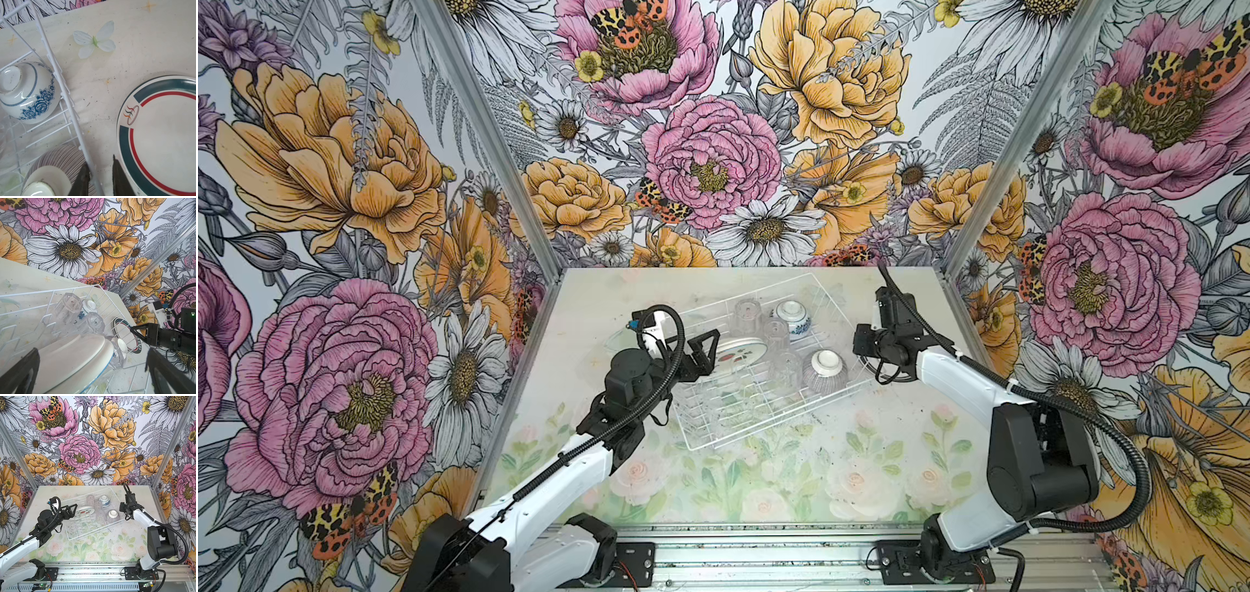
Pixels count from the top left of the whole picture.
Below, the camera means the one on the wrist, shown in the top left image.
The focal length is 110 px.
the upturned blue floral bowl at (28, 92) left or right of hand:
left
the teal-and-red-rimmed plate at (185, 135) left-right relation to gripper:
right
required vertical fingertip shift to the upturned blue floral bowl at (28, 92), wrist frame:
0.027 m up
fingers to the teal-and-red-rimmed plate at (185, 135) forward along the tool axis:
0.075 m
